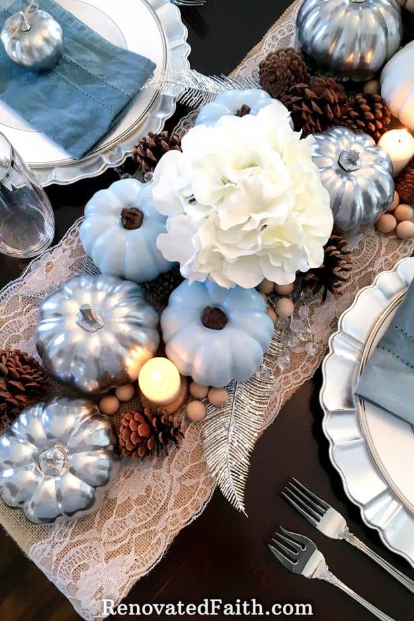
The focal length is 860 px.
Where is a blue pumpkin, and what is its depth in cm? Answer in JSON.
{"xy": [216, 333], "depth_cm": 84.4}
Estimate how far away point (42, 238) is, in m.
0.977
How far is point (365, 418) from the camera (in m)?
0.861
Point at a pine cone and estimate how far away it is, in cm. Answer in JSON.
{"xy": [330, 268], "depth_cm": 90.8}
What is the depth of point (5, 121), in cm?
101.8
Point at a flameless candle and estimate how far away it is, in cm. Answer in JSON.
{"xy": [159, 381], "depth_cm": 84.7}
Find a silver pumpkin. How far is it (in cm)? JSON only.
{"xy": [96, 332], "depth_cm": 84.2}
